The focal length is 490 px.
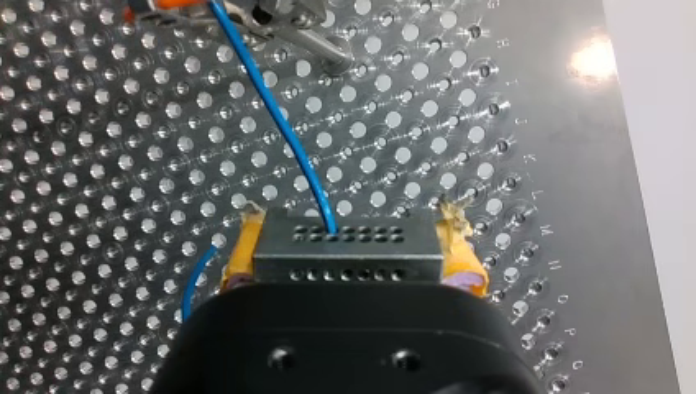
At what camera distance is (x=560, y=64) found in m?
0.274

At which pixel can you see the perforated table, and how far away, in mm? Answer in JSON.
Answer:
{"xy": [97, 163], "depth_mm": 303}

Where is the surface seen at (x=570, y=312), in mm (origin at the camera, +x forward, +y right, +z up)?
(298, 132, -61)

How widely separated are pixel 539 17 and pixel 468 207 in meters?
0.111

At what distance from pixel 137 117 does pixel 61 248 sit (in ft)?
0.332

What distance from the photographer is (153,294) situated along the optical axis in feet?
1.037

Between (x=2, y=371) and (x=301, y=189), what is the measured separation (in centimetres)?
25.1

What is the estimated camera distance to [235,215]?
0.300 m

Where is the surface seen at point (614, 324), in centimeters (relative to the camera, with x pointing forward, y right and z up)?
(29.5, 15.7, -6.8)

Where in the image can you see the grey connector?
(348,251)

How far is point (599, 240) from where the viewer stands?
0.944ft

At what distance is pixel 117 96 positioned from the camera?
293mm

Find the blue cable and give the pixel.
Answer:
(274, 107)

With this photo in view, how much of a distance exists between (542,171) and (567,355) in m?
0.115

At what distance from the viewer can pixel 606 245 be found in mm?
288

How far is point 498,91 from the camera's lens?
0.916 feet

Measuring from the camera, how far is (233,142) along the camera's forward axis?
0.291 metres

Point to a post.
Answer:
(307, 36)
